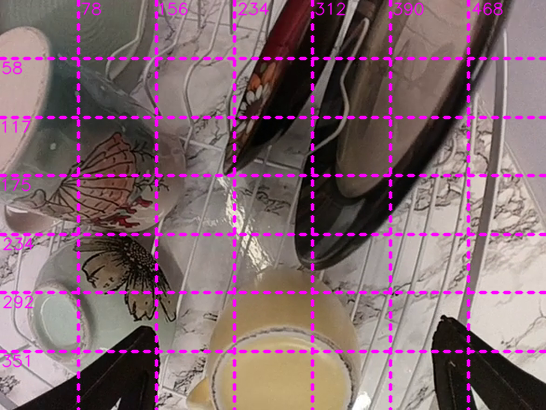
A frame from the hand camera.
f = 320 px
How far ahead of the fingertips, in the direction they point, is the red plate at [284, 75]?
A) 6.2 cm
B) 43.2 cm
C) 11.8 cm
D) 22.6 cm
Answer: A
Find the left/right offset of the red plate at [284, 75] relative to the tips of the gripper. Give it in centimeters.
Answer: 0.3 cm left
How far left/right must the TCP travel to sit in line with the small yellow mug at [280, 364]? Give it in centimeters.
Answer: 0.5 cm left
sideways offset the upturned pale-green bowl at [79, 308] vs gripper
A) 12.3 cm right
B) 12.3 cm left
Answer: B
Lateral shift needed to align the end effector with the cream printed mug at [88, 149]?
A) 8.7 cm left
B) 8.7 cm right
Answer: A
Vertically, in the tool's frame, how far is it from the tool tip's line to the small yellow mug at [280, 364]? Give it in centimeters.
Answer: 1.8 cm down
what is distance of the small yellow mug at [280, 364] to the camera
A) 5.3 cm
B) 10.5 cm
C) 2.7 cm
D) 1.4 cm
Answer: B
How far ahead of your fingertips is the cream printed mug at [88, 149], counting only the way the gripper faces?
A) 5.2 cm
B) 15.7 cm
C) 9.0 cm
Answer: A
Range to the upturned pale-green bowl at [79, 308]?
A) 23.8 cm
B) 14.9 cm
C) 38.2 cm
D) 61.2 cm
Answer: B
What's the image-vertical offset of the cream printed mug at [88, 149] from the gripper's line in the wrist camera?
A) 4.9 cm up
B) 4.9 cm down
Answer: A
